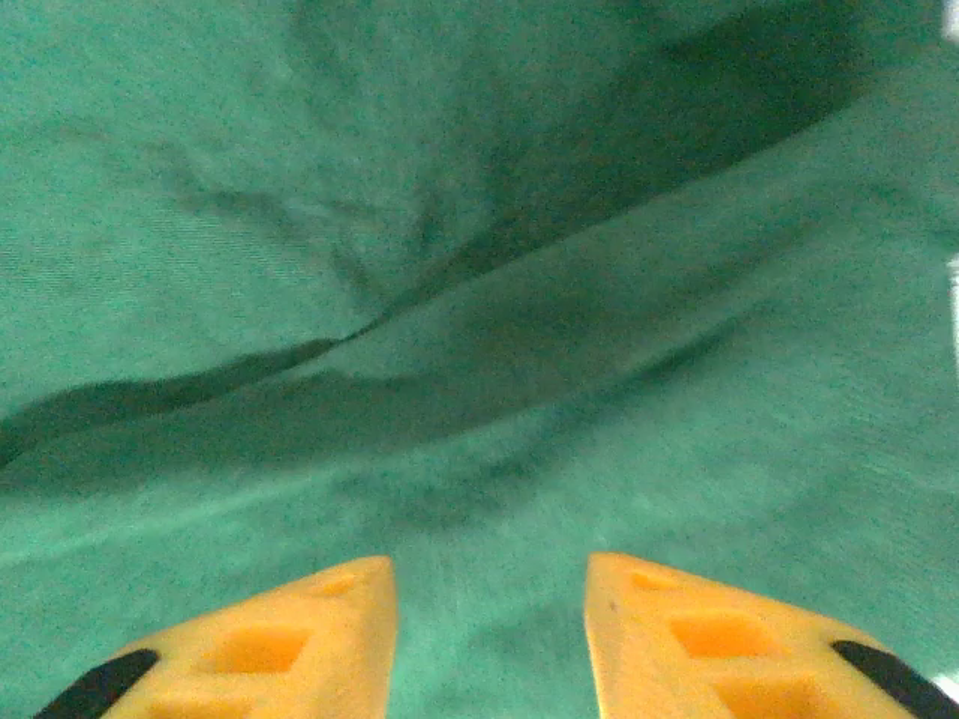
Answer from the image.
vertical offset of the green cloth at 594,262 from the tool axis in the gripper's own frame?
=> 3.3 centimetres up.
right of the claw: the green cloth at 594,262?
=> Yes.
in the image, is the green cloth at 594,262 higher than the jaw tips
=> Yes.
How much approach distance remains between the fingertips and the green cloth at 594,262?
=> Around 6.7 centimetres.
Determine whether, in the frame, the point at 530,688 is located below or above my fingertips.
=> Below.
